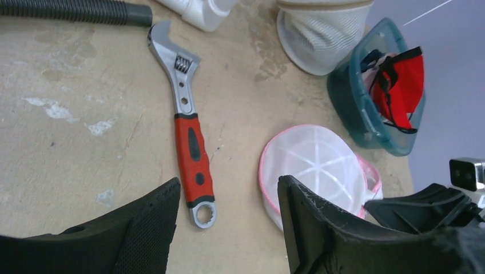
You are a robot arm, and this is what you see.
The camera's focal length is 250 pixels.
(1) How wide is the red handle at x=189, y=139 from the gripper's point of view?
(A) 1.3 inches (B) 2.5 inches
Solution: (A)
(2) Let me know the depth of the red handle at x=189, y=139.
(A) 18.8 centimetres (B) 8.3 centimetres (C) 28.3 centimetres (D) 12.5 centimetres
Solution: (C)
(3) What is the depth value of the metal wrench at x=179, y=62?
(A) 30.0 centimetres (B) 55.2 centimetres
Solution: (A)
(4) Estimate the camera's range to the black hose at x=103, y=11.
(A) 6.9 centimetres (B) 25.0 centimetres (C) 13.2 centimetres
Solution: (B)
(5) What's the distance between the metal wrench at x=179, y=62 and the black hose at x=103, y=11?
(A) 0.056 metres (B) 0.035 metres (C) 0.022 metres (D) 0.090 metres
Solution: (D)
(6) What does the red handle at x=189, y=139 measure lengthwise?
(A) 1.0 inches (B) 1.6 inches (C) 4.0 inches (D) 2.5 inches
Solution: (C)
